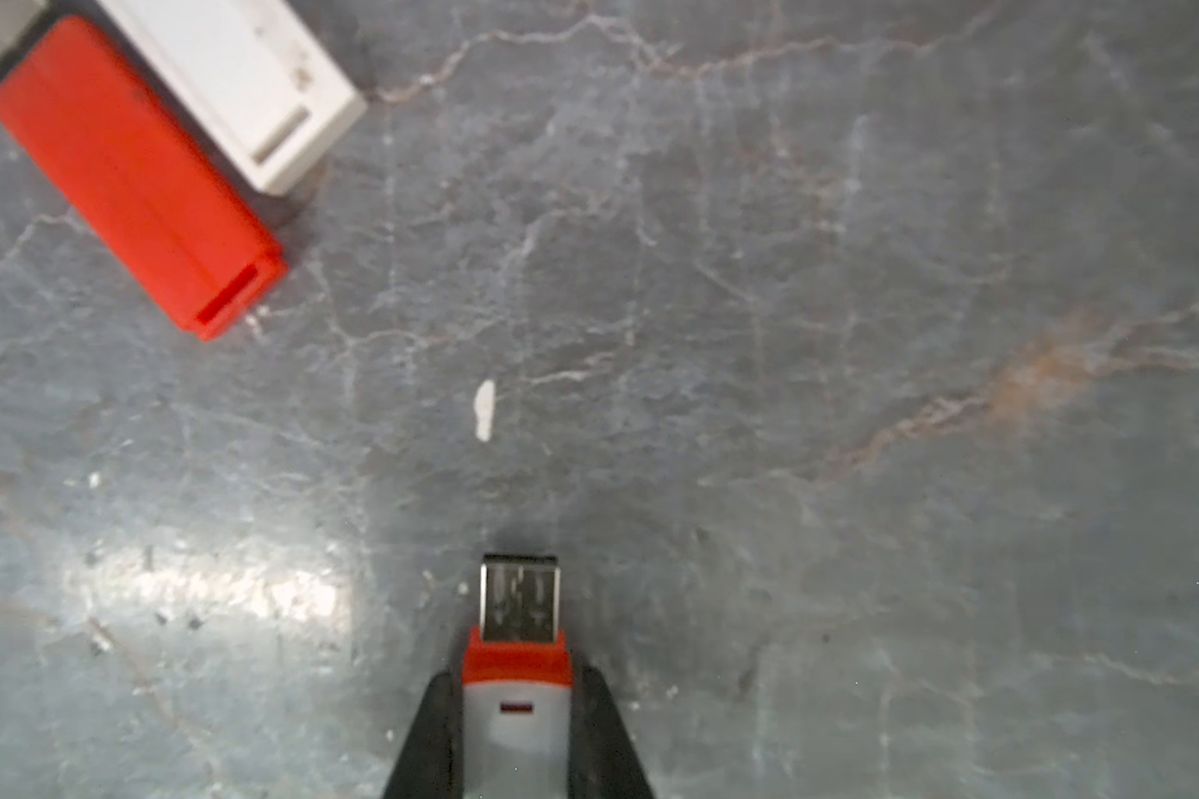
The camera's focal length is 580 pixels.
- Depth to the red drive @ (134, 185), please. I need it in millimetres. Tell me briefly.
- 75 mm.
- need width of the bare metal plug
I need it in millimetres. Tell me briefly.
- About 12 mm across.
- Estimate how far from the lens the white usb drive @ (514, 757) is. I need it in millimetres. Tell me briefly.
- I'd say 86 mm.
